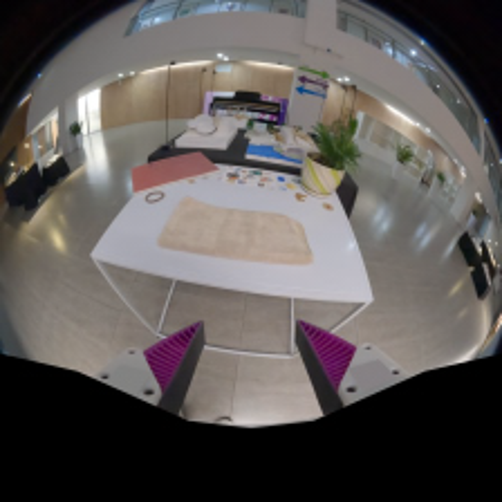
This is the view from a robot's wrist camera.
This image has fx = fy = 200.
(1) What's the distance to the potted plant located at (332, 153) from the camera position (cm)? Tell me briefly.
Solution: In camera coordinates, the potted plant located at (332, 153) has a depth of 60.2 cm.
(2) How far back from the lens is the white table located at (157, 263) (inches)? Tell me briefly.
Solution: The white table located at (157, 263) appears at a camera distance of 17.6 in.
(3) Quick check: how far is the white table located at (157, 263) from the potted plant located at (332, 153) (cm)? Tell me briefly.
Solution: Straight-line distance, the white table located at (157, 263) to the potted plant located at (332, 153): 66.8 cm.
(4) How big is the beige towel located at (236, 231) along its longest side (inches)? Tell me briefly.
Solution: The overall length of the beige towel located at (236, 231) works out to 15.4 in.
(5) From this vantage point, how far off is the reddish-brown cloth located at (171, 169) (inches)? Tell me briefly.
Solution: The reddish-brown cloth located at (171, 169) appears at a camera distance of 30.1 in.
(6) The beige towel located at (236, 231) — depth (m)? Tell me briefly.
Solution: The beige towel located at (236, 231) sits 0.525 m from the camera.
